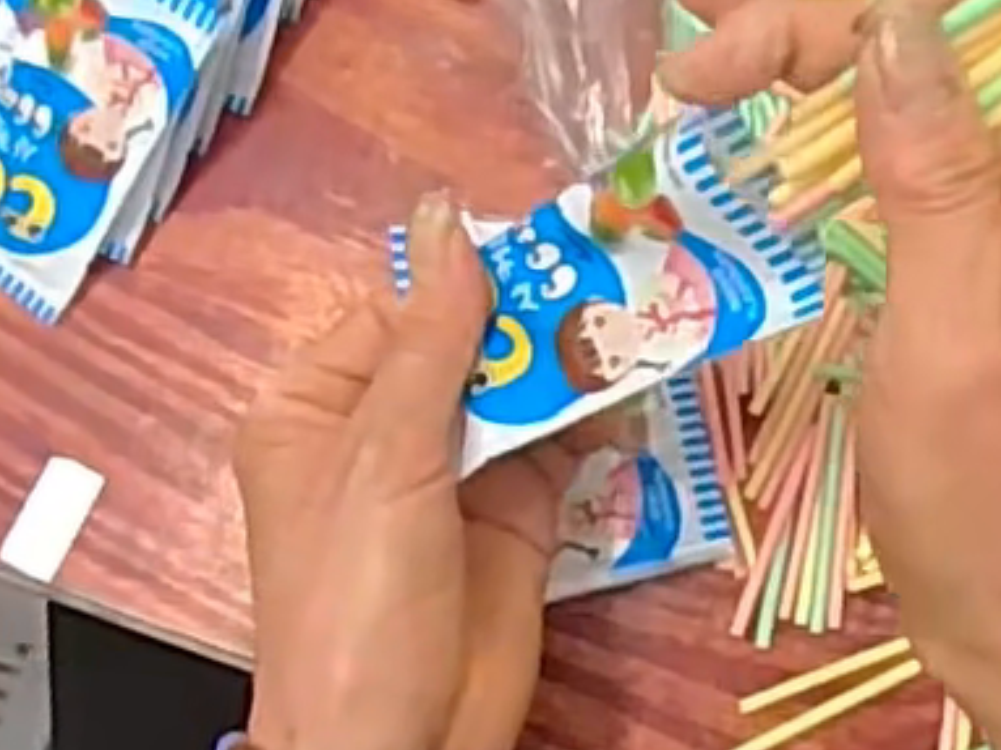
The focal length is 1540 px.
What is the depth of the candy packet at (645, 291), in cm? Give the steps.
Opposite edges: (466, 412), (824, 252)
Real size ~ 8.2 cm
Size in pixels = sqrt((824 - 466)**2 + (412 - 252)**2) = 392 px
Distance from the camera = focal length * real size / size in pixels = 1540 * 8.2 / 392 = 32.2 cm
